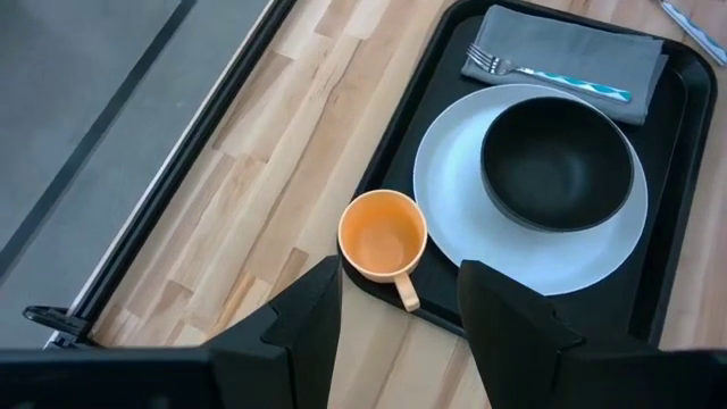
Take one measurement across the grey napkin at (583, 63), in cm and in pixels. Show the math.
Real span ≈ 23.5 cm
Edges: (478, 33), (655, 85)
Span in pixels = √((655 - 478)² + (85 - 33)²) = 184 px
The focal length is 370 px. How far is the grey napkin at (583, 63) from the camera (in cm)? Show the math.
Distance = focal length × real span / span in pixels = 370 × 23.5 / 184 = 47.3 cm
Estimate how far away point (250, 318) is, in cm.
6.8
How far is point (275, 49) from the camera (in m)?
0.55
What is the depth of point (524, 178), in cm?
45.4
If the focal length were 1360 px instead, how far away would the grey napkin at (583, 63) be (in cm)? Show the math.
Distance = focal length × real span / span in pixels = 1360 × 23.5 / 184 = 173.7 cm
